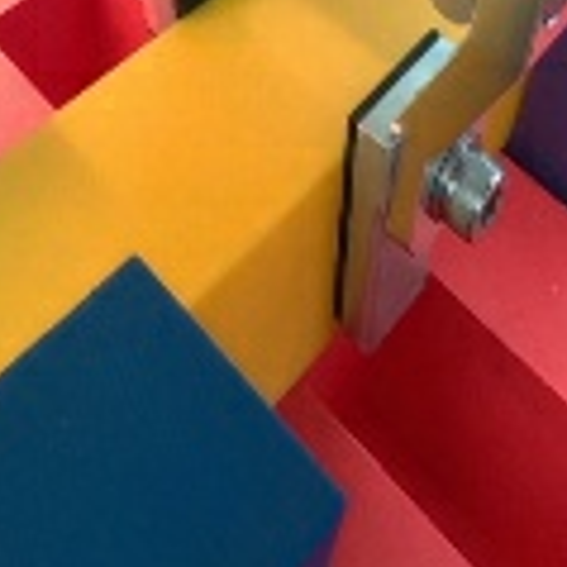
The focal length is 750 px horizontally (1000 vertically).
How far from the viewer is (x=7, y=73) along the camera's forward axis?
6.79 inches

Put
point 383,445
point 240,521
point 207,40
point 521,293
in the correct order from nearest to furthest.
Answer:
point 240,521
point 207,40
point 521,293
point 383,445

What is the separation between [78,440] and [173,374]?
1.1cm

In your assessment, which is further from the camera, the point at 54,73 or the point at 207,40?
the point at 54,73

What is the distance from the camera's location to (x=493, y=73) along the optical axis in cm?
10.7

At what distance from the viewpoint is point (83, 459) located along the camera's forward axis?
0.223ft

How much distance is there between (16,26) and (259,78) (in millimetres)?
92

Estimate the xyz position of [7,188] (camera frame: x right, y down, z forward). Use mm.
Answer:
(-41, -11, 110)

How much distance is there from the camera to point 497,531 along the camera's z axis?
0.567ft

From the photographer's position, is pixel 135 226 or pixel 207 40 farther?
pixel 207 40

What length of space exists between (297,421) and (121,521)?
7.2cm

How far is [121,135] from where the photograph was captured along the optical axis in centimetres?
11.7

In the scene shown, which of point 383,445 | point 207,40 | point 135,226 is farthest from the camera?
point 383,445

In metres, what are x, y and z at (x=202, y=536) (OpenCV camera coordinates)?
(-0.007, 0.017, 0.065)

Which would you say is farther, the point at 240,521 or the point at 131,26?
the point at 131,26

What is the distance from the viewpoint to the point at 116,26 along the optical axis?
0.203 metres

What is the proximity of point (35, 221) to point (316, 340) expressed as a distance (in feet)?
0.185

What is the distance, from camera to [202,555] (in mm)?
64

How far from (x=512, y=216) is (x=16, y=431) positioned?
12.4cm

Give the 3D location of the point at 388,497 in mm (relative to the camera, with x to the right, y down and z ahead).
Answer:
(18, 28, 129)

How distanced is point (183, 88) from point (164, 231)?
24 millimetres

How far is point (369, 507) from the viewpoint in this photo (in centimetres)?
12.8

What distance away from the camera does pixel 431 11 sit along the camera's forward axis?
0.136 metres
